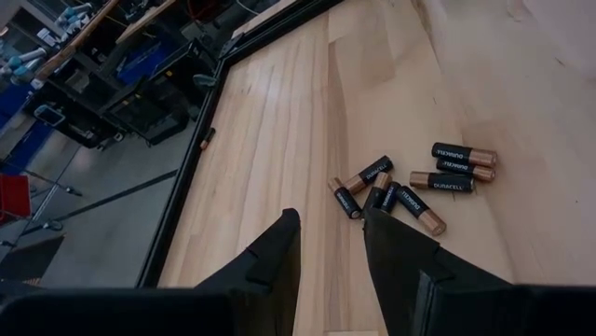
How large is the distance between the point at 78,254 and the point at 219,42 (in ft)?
8.125

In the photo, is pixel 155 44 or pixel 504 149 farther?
pixel 155 44

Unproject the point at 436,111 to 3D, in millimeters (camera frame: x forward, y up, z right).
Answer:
(300, 59, 136)

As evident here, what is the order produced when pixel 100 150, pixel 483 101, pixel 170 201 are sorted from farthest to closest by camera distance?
pixel 100 150
pixel 170 201
pixel 483 101

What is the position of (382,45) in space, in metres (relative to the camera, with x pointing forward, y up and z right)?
(0.409, 0.170, 0.112)

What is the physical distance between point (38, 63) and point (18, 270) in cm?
216.7

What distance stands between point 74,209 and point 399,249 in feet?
13.139

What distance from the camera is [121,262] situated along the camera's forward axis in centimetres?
211.2

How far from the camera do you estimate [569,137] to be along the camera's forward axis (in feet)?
0.724

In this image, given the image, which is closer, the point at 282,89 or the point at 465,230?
the point at 465,230

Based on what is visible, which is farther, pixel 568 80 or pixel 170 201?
pixel 170 201

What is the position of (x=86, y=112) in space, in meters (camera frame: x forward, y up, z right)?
(3.341, 0.650, -2.395)

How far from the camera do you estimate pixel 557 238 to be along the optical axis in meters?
0.193

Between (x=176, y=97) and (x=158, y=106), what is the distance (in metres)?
0.255

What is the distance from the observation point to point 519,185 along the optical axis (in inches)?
8.75

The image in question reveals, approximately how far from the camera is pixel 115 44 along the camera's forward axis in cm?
314.7

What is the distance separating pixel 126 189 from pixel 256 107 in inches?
107.27

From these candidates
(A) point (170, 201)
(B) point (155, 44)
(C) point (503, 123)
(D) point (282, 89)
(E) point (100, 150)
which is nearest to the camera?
(C) point (503, 123)

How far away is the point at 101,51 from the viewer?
3128 mm

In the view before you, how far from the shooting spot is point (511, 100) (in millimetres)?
262

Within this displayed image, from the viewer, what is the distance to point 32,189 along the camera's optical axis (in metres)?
3.397

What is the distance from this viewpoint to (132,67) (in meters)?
2.870

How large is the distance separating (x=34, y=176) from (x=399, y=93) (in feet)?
13.606
